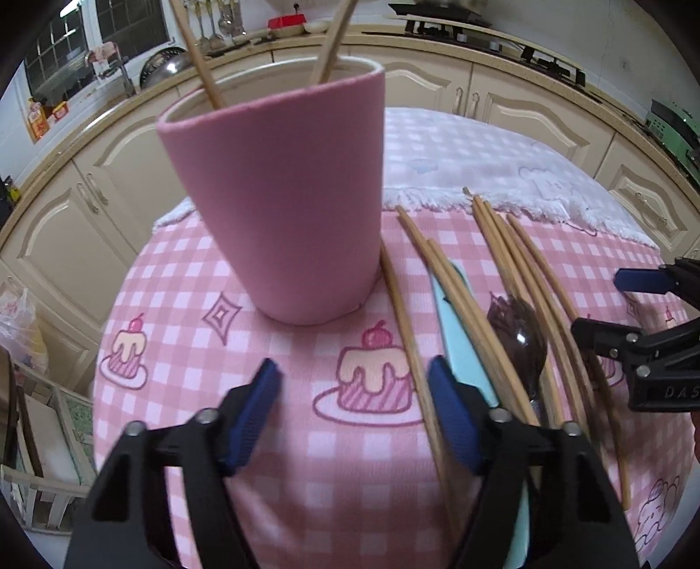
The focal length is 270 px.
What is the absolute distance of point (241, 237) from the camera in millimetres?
86

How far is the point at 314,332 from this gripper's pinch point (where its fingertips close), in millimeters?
25

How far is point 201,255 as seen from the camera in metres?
0.168

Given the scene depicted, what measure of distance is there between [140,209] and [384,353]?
3.452 ft

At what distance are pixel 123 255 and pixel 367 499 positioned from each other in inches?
44.44

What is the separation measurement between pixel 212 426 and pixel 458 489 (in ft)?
0.342

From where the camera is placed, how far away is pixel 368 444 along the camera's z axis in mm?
106

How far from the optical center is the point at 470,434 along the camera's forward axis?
7.1 centimetres

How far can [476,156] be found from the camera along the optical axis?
22.5 centimetres

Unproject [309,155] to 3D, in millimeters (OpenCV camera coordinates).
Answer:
(-11, -36, 64)

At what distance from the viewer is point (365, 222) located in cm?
10.2

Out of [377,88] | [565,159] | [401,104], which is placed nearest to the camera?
[377,88]

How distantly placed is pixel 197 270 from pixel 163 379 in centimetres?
7.6

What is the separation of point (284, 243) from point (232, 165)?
0.034 meters

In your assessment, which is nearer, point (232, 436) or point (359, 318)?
point (232, 436)

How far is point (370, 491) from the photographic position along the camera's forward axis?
9.3cm

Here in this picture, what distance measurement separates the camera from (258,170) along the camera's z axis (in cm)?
6.3

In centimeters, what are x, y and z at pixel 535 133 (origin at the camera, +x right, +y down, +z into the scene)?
(47.9, -41.9, 49.2)

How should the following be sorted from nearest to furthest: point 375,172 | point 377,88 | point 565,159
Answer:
point 377,88, point 375,172, point 565,159

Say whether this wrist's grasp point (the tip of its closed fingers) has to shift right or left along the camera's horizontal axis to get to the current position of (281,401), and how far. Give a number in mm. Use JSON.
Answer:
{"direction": "left", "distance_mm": 33}

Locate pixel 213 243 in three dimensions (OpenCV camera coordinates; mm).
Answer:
(-100, -36, 174)

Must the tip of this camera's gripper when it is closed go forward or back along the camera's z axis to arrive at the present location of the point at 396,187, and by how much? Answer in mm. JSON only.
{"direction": "forward", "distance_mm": 61}

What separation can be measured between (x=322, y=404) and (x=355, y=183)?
0.310 feet

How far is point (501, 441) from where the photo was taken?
0.062 m

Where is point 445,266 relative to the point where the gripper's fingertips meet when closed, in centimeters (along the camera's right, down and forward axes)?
(5.3, -5.0, 1.6)

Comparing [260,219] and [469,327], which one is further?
[469,327]
